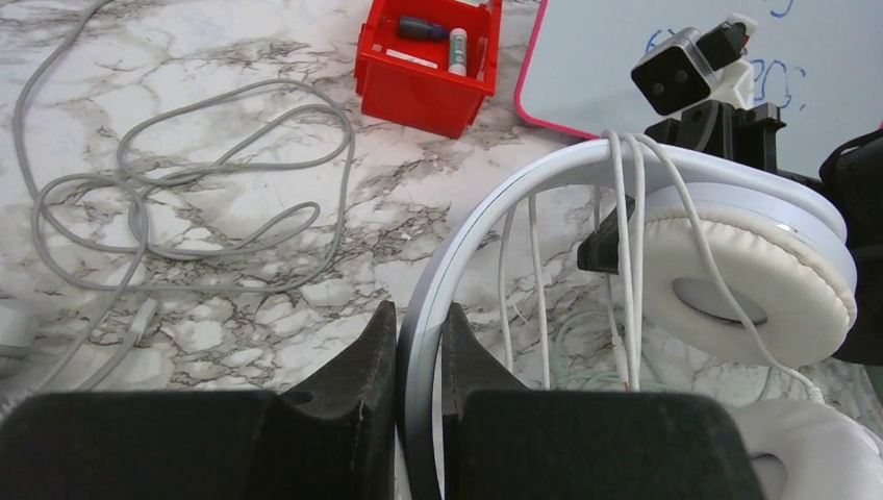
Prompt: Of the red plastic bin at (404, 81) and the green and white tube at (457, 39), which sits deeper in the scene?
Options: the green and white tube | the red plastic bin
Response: the green and white tube

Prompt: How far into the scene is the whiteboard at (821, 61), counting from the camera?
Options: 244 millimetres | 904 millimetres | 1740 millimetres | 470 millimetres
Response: 470 millimetres

